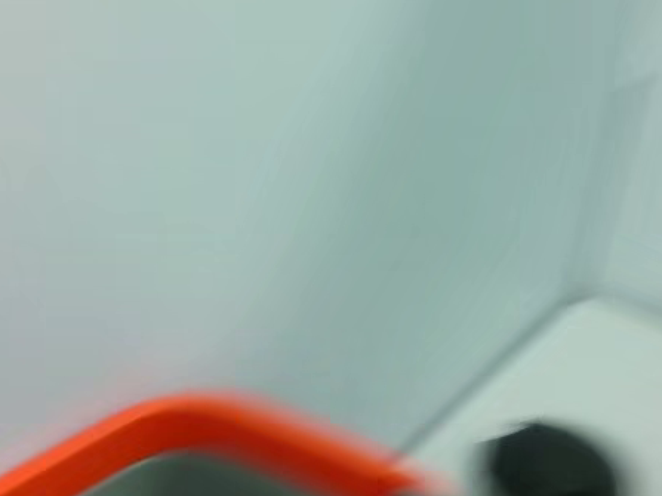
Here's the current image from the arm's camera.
Query: Tell me the distance between the camera and the spot at x=34, y=319.
Result: It's 36.5 centimetres away.
Query: Depth estimate for the spot at x=188, y=470, please.
Result: The spot at x=188, y=470 sits about 41.7 centimetres away.
Query: Which one is closer up, the spot at x=242, y=370 or the spot at x=656, y=492?
Result: The nearer one is the spot at x=242, y=370.
Query: How far into the scene is the spot at x=625, y=31, counting from the camera?
Result: It's 77.7 centimetres away.
Query: What is the depth value of the spot at x=323, y=160?
Result: 50.5 centimetres.
